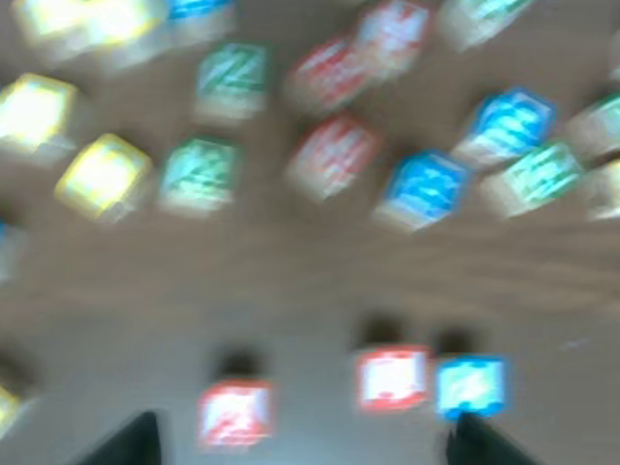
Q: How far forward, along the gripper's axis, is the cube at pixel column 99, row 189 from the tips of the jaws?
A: 0.201 m.
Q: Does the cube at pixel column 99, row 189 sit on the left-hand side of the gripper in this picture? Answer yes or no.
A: Yes.
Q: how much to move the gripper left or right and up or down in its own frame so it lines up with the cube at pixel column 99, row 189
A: Left 0.110 m, down 0.020 m.
